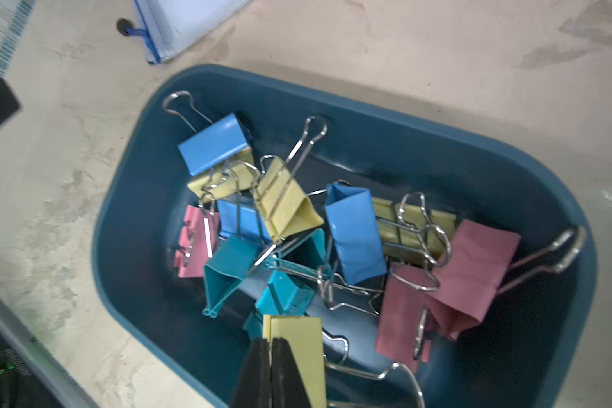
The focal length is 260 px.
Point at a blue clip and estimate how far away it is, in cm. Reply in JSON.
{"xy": [350, 214], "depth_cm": 14.5}
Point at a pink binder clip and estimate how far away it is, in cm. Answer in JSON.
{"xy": [197, 241], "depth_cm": 20.3}
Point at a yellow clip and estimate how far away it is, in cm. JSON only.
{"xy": [303, 328], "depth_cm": 9.3}
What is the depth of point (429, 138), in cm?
12.6
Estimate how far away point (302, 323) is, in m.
0.094
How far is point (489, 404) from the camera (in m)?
0.117
